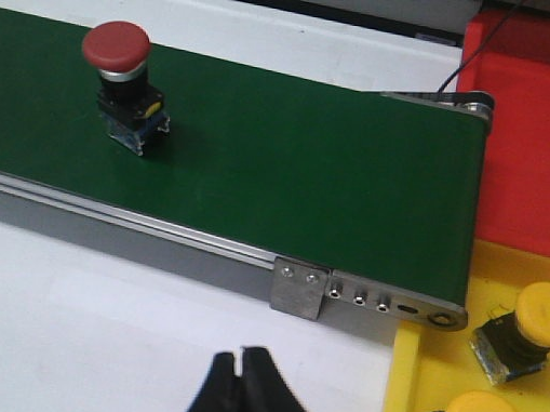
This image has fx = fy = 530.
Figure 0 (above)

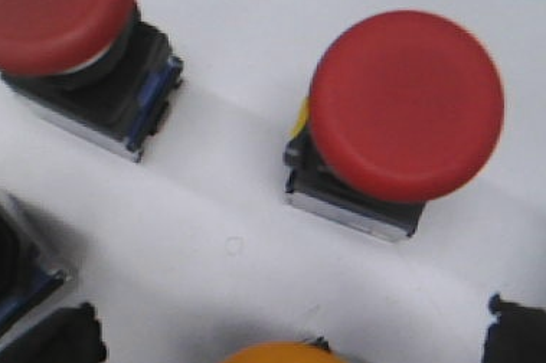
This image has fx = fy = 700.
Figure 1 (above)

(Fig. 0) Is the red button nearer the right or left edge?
Left
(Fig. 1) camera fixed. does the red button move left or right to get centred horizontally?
Left
